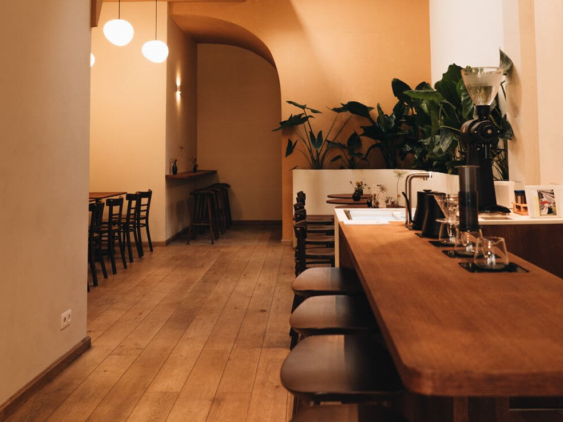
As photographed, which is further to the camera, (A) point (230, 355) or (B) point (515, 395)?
(A) point (230, 355)

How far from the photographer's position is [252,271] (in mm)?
5794

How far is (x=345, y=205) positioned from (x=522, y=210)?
3.03 metres

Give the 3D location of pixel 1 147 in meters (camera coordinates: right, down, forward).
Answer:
(-1.27, -0.29, 2.25)

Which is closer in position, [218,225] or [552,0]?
[552,0]

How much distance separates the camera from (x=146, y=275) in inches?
219

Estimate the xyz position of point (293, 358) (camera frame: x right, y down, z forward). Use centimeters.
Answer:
(3, 43, 142)

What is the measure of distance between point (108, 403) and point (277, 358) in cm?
104

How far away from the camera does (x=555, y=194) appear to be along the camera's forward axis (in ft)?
8.57

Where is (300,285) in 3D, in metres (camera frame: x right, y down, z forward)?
(0.09, 0.35, 2.35)

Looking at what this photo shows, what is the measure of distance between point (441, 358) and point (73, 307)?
2742 millimetres

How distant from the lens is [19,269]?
243 cm

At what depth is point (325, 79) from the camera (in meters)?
7.83

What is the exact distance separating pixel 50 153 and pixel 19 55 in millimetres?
547

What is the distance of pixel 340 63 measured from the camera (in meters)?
7.81

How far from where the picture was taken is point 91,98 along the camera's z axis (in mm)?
7448

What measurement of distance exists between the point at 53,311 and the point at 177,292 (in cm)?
205

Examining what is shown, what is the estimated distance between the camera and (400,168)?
771cm

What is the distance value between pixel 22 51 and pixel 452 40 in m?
5.02

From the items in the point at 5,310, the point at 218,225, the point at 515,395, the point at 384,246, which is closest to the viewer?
the point at 515,395

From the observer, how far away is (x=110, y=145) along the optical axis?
297 inches

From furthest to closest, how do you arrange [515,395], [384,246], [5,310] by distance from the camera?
[5,310] > [384,246] > [515,395]
